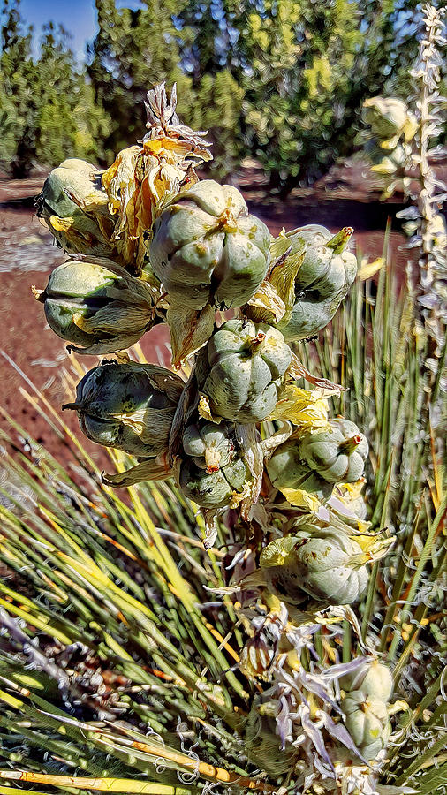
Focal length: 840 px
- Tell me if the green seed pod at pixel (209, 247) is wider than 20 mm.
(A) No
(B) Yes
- (B)
